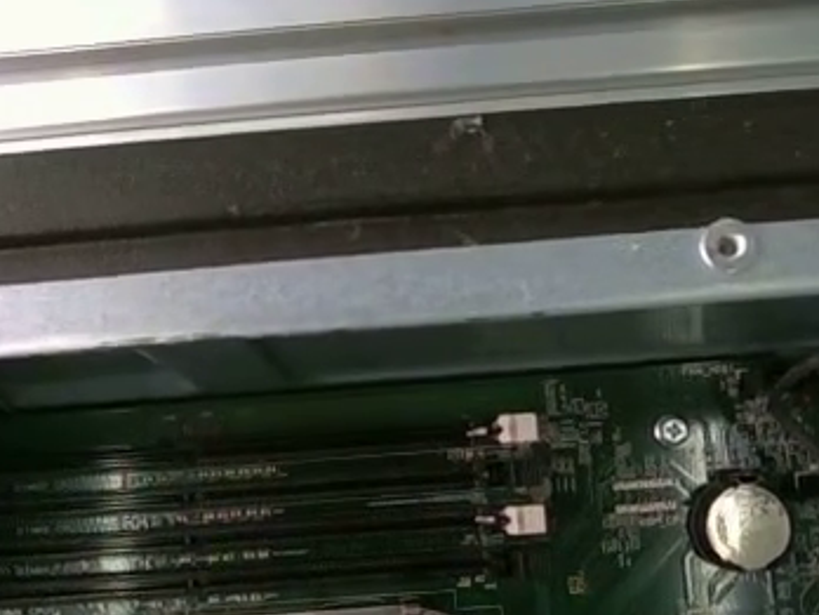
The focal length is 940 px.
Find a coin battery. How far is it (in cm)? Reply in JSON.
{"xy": [742, 526], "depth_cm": 22.0}
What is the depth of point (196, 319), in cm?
8.3
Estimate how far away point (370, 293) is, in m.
0.083
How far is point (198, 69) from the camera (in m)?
0.271
